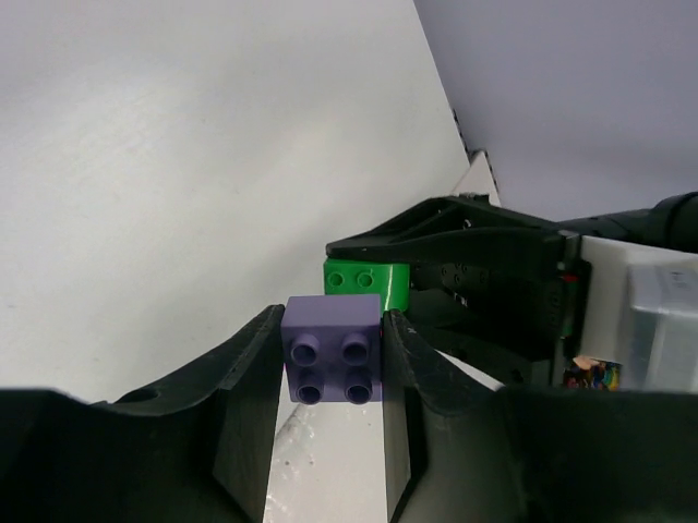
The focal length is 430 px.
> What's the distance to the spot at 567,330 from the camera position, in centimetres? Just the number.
19.7
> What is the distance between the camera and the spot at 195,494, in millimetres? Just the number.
68
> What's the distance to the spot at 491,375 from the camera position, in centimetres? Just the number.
22.0
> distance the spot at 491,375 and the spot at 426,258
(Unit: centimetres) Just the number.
6.9
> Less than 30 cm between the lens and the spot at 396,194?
no
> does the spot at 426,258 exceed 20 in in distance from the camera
no
